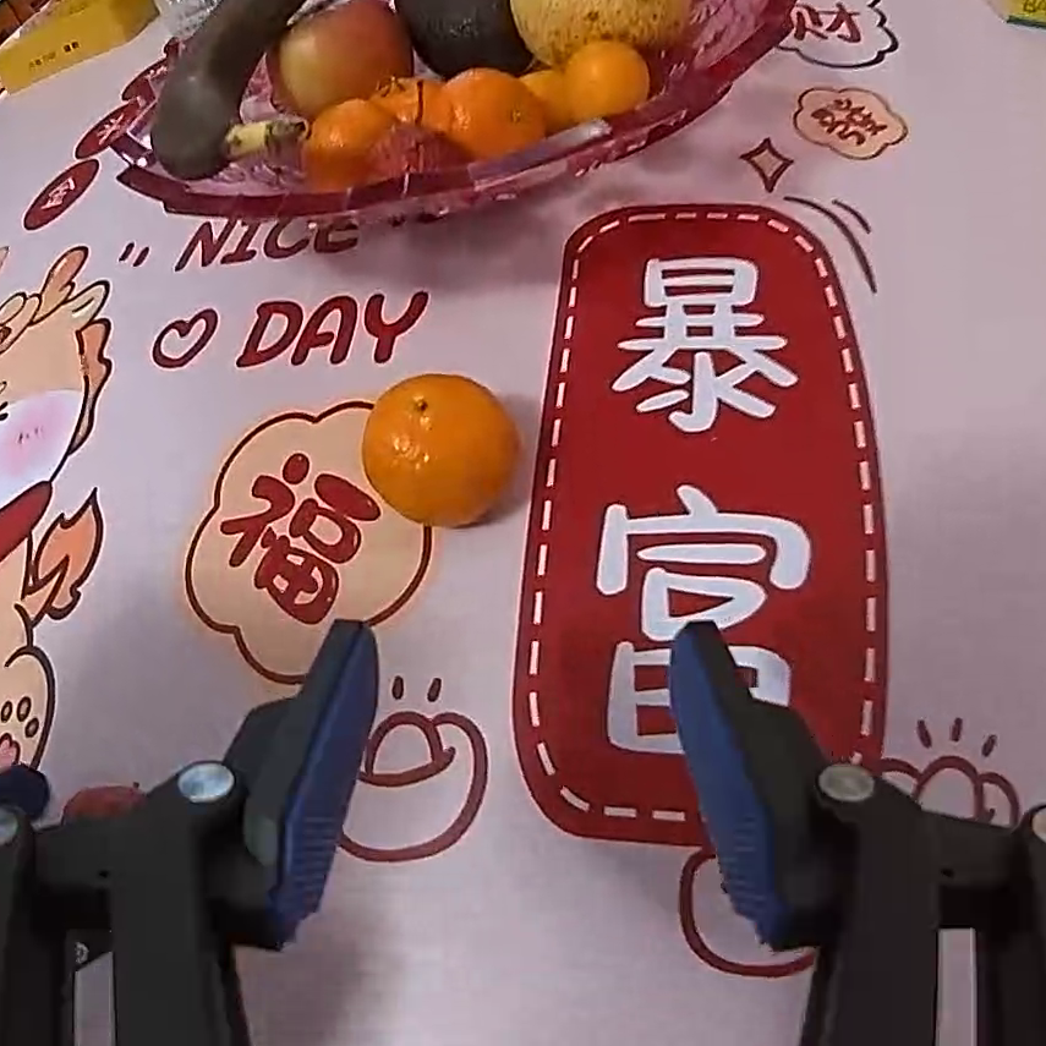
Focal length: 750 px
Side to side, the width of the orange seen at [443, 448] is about 41 millimeters.
